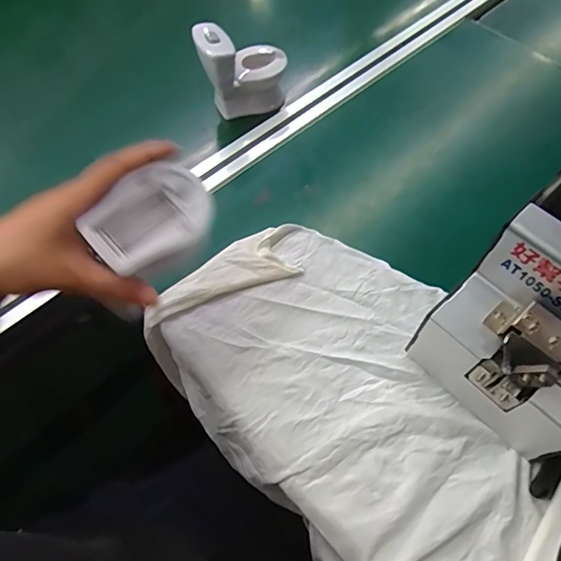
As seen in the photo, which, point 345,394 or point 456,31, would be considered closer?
point 345,394

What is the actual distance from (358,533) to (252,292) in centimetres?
21.8

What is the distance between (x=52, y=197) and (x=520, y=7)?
1.990 metres

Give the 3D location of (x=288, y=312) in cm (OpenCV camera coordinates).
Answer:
(0.7, 3.0, 42.1)

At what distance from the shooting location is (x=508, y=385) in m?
0.320

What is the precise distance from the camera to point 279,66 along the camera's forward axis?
52.3 centimetres

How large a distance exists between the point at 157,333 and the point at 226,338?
6.8 centimetres

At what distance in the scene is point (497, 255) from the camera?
0.319 metres

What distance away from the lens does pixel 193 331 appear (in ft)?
1.349

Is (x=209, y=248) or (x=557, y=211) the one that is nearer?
(x=557, y=211)

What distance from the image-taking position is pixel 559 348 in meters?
0.292

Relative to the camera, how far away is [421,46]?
60.1 cm

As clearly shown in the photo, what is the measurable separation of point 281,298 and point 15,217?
22.9 centimetres

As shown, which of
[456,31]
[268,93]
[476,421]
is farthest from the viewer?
[456,31]

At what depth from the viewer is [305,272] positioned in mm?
439

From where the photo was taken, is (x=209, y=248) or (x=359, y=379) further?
(x=209, y=248)

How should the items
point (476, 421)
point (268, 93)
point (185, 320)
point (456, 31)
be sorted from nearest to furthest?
point (476, 421), point (185, 320), point (268, 93), point (456, 31)

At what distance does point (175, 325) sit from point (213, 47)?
304mm

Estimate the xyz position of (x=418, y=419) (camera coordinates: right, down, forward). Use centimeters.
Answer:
(11.3, 11.4, 36.6)

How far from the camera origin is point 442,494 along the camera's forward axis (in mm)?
341

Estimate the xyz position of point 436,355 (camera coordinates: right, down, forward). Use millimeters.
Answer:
(134, 65, 385)

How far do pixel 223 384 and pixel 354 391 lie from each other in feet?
0.370

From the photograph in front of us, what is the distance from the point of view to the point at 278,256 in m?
0.444
